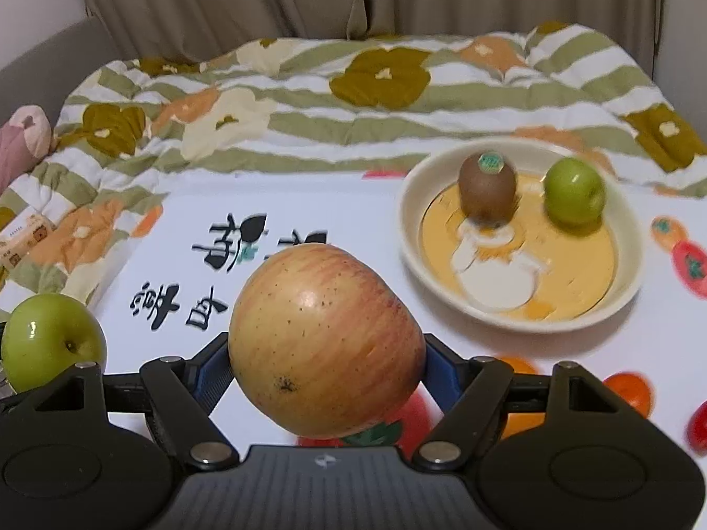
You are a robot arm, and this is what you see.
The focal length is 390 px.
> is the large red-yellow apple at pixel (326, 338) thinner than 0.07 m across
Yes
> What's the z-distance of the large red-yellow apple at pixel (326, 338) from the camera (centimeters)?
The depth is 9.8 cm.
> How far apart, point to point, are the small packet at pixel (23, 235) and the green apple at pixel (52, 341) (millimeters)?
785 mm
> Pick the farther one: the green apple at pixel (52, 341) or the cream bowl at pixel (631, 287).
My answer is the cream bowl.
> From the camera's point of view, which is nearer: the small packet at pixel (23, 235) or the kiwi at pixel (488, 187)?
The kiwi is closer.
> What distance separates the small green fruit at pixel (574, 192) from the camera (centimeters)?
It's 24.2 cm away.
